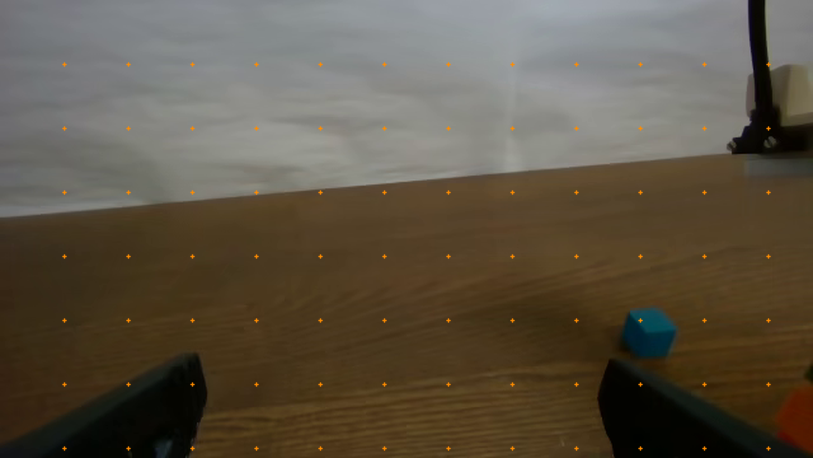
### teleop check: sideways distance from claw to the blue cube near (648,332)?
18.0 centimeters to the right

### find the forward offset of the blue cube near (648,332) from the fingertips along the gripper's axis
18.5 centimeters

